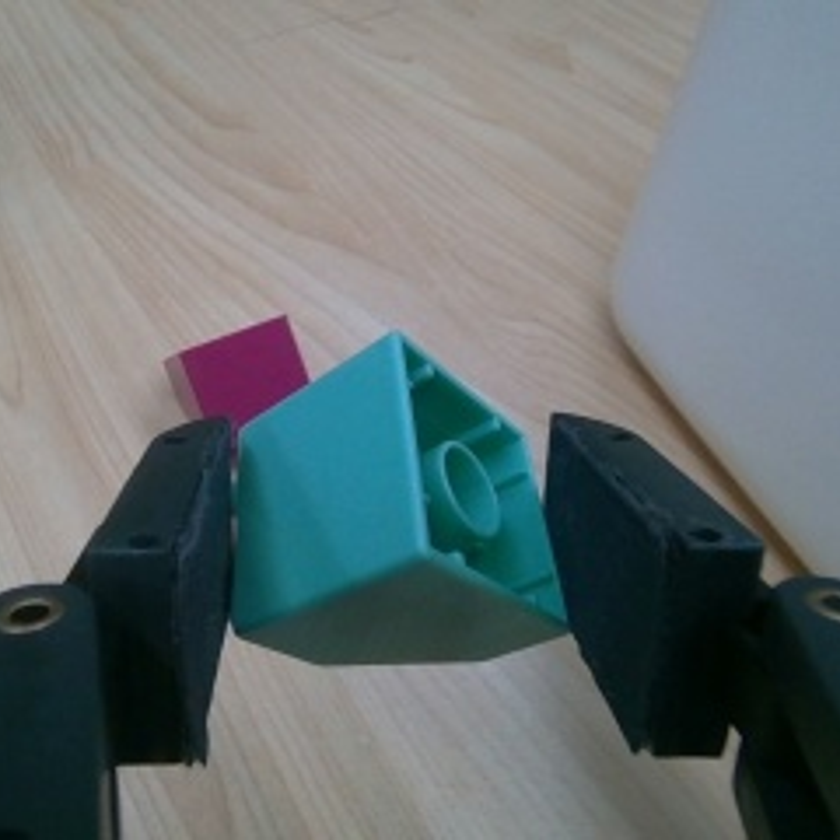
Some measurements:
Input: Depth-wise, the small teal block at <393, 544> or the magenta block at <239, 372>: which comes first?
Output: The small teal block
